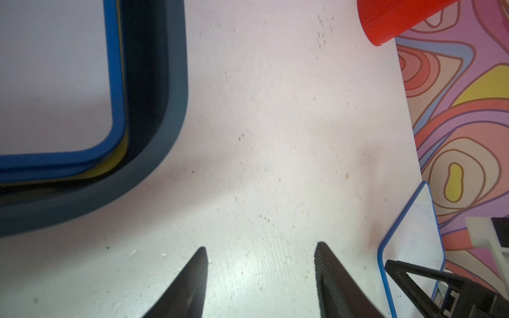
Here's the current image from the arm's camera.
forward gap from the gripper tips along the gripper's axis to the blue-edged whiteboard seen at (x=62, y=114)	0.8 inches
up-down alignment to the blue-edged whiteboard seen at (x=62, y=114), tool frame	2.6 inches up
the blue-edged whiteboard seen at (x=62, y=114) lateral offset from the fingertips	3.6 inches to the left
